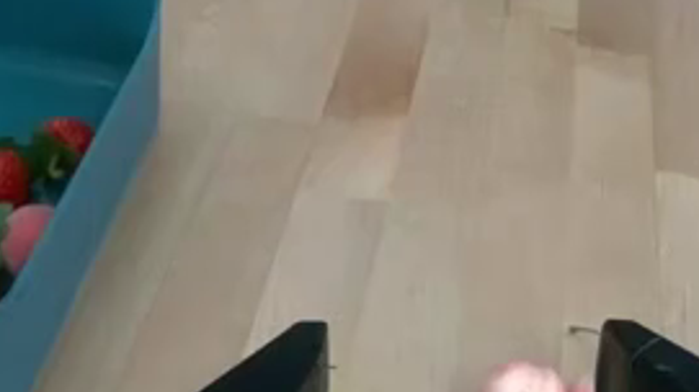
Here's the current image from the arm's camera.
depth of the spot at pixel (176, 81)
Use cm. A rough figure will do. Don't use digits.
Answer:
Forty-nine centimetres.
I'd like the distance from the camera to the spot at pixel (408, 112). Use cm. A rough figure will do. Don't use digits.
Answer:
Forty-eight centimetres.
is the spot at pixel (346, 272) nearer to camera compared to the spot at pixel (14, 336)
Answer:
No.
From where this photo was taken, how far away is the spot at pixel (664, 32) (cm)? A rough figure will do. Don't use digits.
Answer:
Fifty-four centimetres.
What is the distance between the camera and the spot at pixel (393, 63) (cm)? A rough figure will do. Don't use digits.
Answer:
Fifty-one centimetres.
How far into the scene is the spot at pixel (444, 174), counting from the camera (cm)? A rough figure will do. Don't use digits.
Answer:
Forty-five centimetres.
